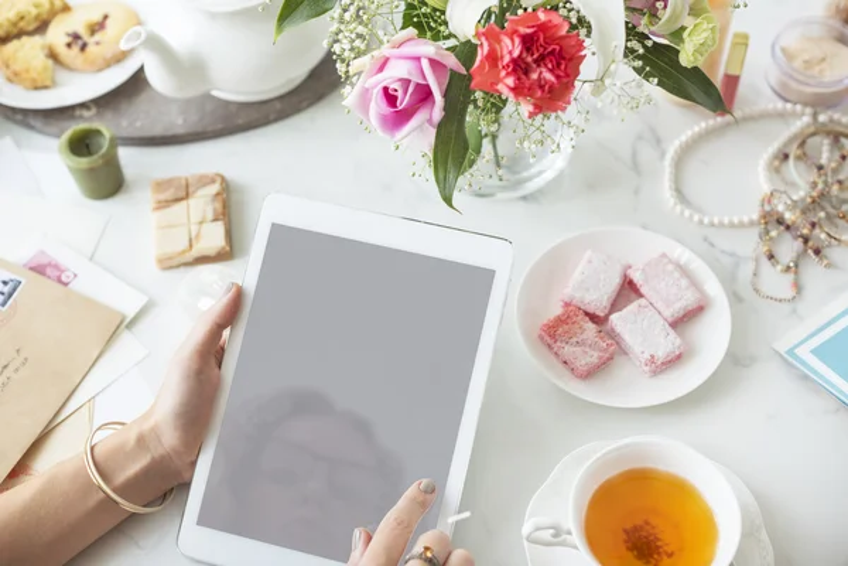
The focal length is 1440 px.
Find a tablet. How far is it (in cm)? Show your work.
Location: (342, 382)
Opposite edges: (240, 563), (430, 227)
Size in pixels = sqrt((430 - 240)^2 + (563 - 227)^2) = 386 px
True size: about 20.8 cm
Distance from the camera = focal length * true size / size in pixels = 1440 * 20.8 / 386 = 77.6 cm
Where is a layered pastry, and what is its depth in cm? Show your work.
Location: (190, 220)
Opposite edges: (190, 263), (191, 176)
Size in pixels = sqrt((191 - 190)^2 + (263 - 176)^2) = 87 px
True size: about 5.3 cm
Distance from the camera = focal length * true size / size in pixels = 1440 * 5.3 / 87 = 87.7 cm
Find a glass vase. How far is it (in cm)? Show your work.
Location: (519, 159)
Opposite edges: (461, 191), (568, 130)
Size in pixels = sqrt((568 - 461)^2 + (191 - 130)^2) = 123 px
True size: about 7.5 cm
Distance from the camera = focal length * true size / size in pixels = 1440 * 7.5 / 123 = 87.8 cm
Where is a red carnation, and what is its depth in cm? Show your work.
Location: (530, 61)
Opposite edges: (477, 61), (583, 61)
Size in pixels = 583 - 477 = 106 px
True size: about 4.9 cm
Distance from the camera = focal length * true size / size in pixels = 1440 * 4.9 / 106 = 66.6 cm
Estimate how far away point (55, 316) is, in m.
0.855
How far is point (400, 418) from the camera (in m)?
0.770
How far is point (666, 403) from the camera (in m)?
0.817
